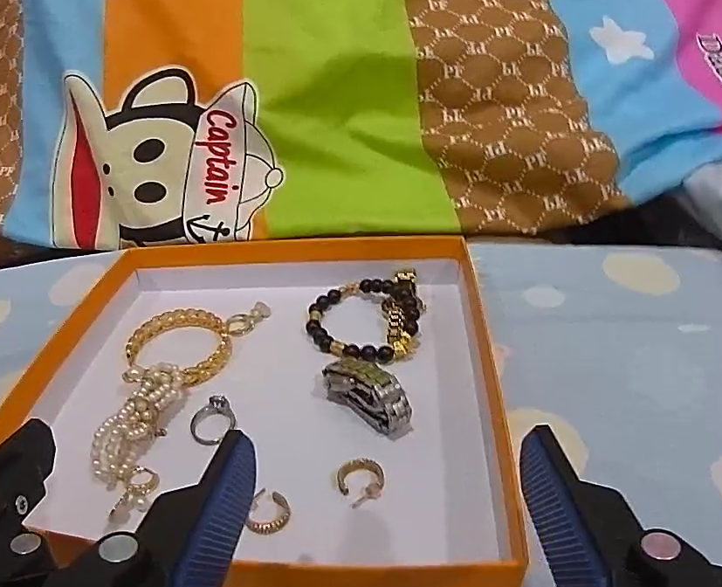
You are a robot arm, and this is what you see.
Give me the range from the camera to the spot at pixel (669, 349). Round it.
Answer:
Roughly 10 inches from the viewpoint.
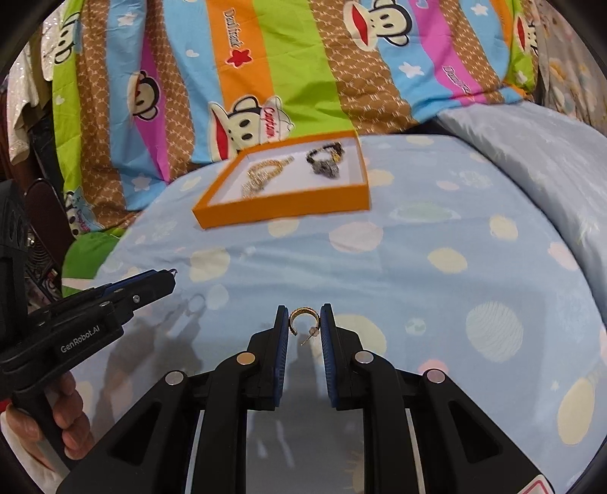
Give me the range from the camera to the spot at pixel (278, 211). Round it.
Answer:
Roughly 10 inches from the viewpoint.
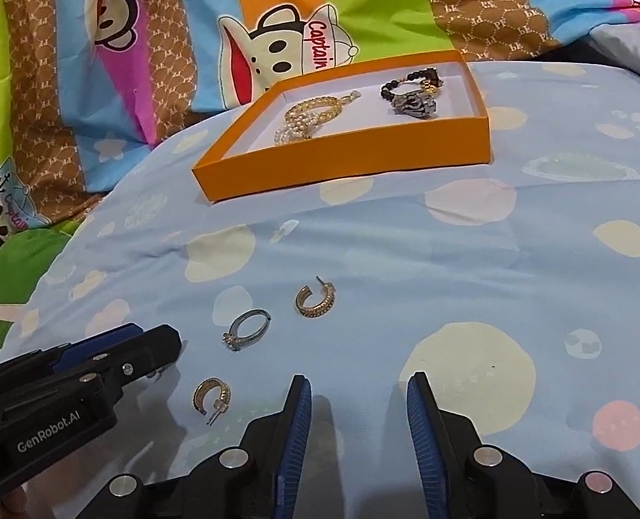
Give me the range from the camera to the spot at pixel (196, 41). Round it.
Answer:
Roughly 21 inches from the viewpoint.
